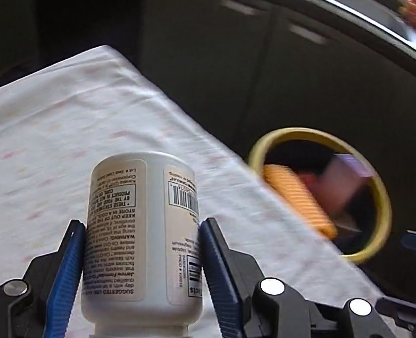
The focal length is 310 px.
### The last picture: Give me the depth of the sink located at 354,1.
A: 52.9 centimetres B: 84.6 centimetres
B: 84.6 centimetres

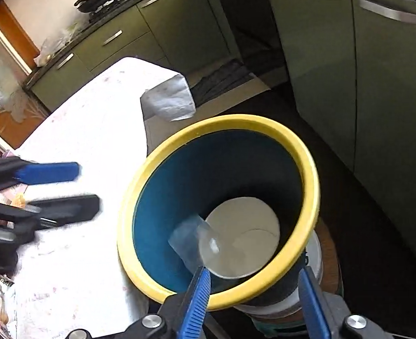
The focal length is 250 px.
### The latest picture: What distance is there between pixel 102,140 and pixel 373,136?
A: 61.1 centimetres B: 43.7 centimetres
A: 61.1 centimetres

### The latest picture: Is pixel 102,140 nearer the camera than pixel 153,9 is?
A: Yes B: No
A: Yes

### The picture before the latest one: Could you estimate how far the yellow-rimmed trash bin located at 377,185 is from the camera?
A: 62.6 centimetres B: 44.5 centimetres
B: 44.5 centimetres

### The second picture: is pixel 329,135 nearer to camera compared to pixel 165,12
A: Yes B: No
A: Yes

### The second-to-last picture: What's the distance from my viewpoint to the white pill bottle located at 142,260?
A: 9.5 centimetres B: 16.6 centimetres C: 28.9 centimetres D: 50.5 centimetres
A: 9.5 centimetres

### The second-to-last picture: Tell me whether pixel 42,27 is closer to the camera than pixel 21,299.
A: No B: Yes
A: No

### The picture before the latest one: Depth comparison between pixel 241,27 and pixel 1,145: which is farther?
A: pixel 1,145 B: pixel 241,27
B: pixel 241,27

